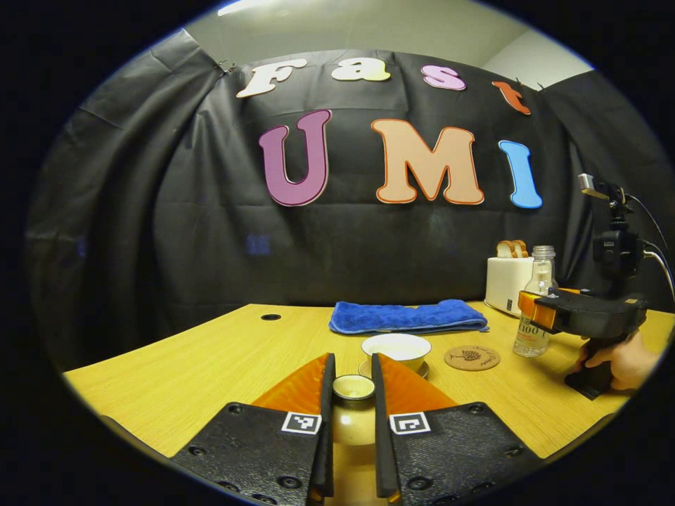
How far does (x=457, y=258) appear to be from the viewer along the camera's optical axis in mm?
599

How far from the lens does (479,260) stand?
1.936 ft

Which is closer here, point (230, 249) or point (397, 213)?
point (397, 213)

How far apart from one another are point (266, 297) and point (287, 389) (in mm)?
621

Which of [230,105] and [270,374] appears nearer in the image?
[270,374]

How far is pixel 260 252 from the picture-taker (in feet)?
2.191

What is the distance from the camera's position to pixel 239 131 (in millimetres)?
661

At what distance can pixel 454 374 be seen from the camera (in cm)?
22.8

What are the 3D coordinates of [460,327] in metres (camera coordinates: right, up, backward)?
(0.242, -0.168, -0.377)

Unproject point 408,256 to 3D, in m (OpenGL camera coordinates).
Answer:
(0.202, -0.012, -0.620)

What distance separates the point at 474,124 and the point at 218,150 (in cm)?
91.3

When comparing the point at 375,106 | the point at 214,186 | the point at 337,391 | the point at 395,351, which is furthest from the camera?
the point at 214,186

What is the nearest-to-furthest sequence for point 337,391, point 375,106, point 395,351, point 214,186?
point 337,391
point 395,351
point 375,106
point 214,186

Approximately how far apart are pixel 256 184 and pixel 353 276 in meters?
0.451

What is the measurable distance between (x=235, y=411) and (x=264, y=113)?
90.2 centimetres

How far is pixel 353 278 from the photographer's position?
2.123 feet

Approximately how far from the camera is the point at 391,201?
0.600m

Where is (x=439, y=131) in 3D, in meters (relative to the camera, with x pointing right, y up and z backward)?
(0.320, 0.452, -0.572)

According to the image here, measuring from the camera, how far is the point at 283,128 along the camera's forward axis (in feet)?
2.030

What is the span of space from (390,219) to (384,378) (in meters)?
0.555

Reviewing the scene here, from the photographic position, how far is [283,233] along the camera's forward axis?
2.160ft

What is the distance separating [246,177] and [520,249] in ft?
2.761
